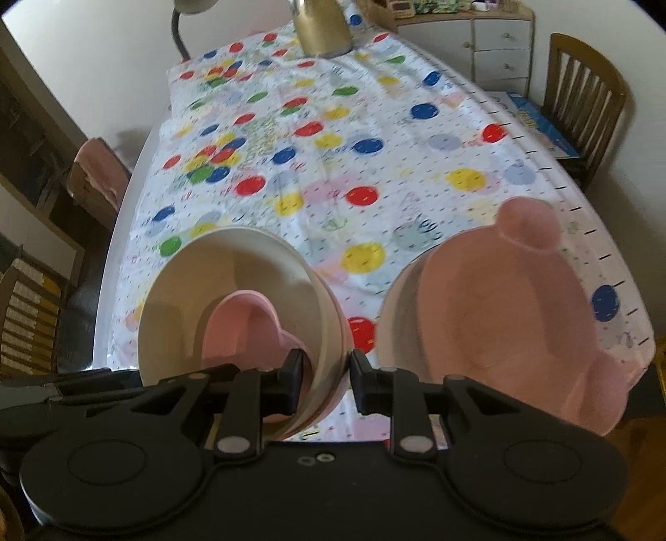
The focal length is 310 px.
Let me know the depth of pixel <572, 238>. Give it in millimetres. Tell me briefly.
Roughly 283 mm from the viewpoint.

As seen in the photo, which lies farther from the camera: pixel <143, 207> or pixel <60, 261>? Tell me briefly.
pixel <60, 261>

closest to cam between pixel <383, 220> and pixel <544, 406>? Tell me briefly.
That would be pixel <544, 406>.

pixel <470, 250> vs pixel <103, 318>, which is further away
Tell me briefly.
Pixel <103, 318> is farther.

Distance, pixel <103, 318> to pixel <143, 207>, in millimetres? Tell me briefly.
Estimated: 241 mm.

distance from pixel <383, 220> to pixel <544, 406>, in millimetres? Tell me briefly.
Straight line: 272 mm.

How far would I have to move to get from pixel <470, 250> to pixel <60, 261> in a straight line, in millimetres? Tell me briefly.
2438 mm

